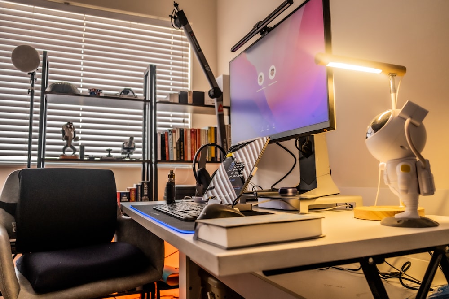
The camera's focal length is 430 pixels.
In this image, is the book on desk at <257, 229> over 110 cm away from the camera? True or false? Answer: false
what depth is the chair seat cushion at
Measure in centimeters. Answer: 142 cm
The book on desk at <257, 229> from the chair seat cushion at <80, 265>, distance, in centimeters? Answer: 86 cm
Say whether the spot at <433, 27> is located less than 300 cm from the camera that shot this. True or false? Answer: true
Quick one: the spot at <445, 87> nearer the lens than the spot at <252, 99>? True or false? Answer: true
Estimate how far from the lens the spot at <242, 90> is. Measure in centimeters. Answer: 174 cm
